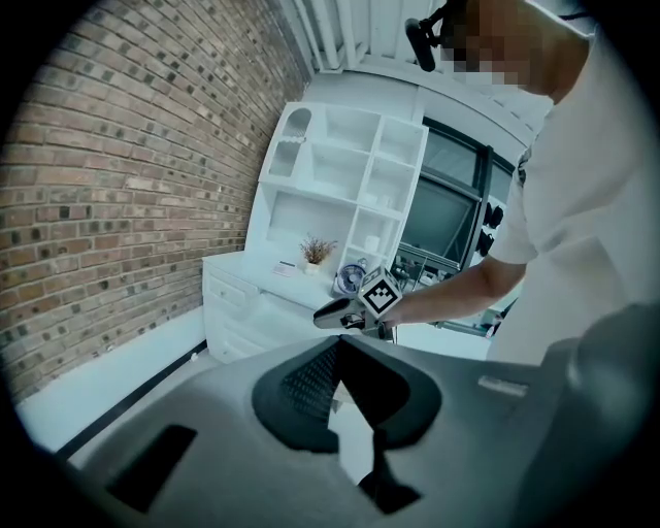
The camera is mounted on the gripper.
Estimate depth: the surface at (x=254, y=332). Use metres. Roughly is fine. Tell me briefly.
Looks like 0.64 metres.

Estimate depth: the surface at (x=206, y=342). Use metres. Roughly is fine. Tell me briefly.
Looks like 0.91 metres.

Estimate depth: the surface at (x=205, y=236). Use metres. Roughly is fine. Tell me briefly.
Looks like 0.80 metres.

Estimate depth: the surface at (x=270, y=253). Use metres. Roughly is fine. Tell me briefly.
Looks like 1.16 metres.

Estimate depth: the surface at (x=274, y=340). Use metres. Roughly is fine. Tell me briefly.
Looks like 0.63 metres.

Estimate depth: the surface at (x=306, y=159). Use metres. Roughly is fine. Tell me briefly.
Looks like 0.90 metres.

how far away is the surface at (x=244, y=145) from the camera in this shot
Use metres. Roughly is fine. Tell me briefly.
Roughly 0.81 metres.

